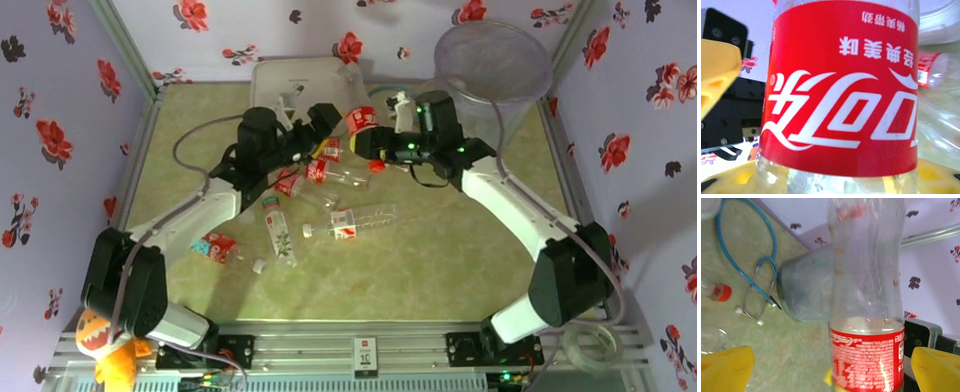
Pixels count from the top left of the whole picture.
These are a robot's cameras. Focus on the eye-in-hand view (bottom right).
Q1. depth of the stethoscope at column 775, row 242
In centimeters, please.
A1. 46.2 centimeters

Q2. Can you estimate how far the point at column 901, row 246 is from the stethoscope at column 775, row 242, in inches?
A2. 21.4 inches

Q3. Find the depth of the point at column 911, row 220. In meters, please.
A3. 0.588 meters

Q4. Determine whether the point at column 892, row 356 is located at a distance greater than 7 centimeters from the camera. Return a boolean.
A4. true

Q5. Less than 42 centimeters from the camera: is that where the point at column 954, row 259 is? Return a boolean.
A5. false

